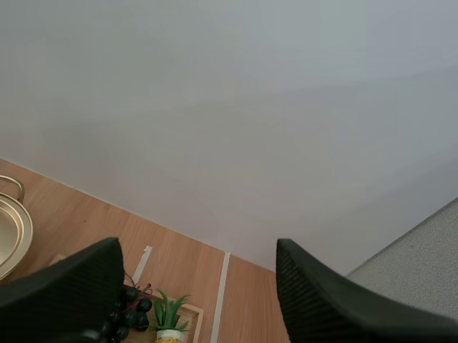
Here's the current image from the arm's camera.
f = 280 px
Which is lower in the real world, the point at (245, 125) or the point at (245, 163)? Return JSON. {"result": "point at (245, 163)"}
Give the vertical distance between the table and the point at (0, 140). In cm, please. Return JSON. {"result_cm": 4.8}
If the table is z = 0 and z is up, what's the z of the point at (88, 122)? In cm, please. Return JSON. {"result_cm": 17.5}
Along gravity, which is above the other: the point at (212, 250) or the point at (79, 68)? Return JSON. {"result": "point at (79, 68)"}
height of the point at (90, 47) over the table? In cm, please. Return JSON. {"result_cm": 30.0}
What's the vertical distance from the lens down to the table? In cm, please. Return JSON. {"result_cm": 49.1}
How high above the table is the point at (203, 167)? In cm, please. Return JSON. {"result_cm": 19.0}
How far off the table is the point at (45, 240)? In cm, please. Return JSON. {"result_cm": 0.0}
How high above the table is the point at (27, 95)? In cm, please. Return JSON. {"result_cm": 17.3}
